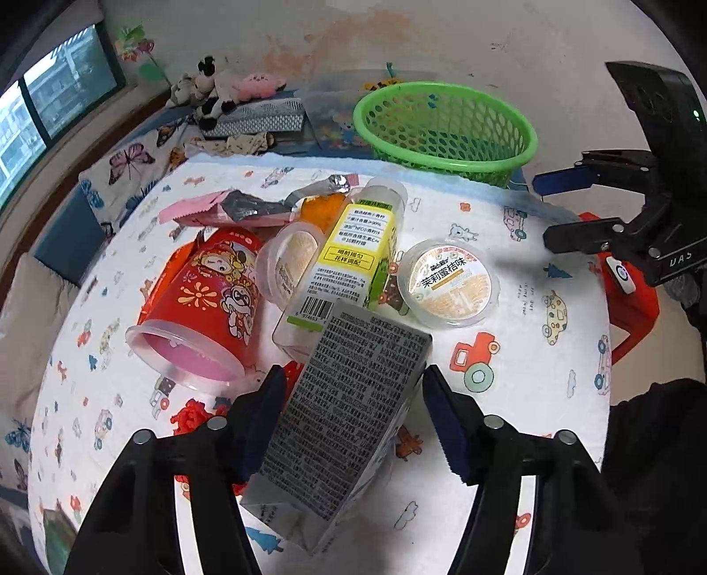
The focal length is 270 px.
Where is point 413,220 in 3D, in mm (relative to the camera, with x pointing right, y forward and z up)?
(57, 242, 75)

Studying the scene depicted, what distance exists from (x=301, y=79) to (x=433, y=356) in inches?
47.98

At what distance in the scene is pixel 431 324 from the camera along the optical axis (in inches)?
6.44

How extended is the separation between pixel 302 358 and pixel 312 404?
2.07 inches

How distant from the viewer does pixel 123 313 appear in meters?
0.24

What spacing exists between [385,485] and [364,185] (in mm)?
275

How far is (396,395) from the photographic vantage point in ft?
0.29

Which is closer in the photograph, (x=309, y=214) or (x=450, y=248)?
(x=450, y=248)

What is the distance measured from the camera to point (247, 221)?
0.17m

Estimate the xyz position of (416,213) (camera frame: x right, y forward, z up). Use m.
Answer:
(0.062, 0.247, 0.084)

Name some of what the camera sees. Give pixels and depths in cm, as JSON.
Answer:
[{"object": "desk", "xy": [530, 398], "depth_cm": 15.1}, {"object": "green basket", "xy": [446, 128], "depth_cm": 41.8}, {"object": "grey carton", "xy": [349, 424], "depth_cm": 8.9}]

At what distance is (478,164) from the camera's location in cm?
24.4

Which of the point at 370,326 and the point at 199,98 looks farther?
the point at 199,98

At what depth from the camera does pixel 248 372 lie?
18.7 centimetres

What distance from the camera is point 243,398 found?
8.6 centimetres

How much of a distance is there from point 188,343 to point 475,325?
186mm

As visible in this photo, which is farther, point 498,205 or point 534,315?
point 498,205

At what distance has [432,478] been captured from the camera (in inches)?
5.41
